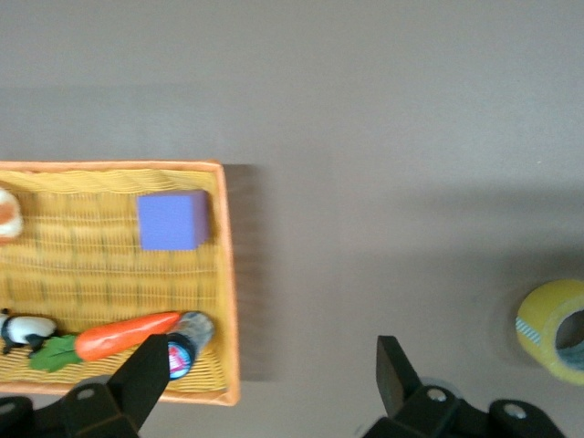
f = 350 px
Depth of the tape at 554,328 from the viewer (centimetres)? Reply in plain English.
In camera coordinates, the tape at 554,328 has a depth of 38.2 cm.
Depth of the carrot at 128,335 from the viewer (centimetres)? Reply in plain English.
In camera coordinates, the carrot at 128,335 has a depth of 44.3 cm.
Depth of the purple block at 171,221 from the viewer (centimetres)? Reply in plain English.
In camera coordinates, the purple block at 171,221 has a depth of 38.2 cm.
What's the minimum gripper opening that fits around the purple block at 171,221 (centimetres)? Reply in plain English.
The real width of the purple block at 171,221 is roughly 7.4 cm.
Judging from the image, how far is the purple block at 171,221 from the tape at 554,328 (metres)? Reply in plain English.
Taking depth into account, the purple block at 171,221 and the tape at 554,328 are 0.433 m apart.
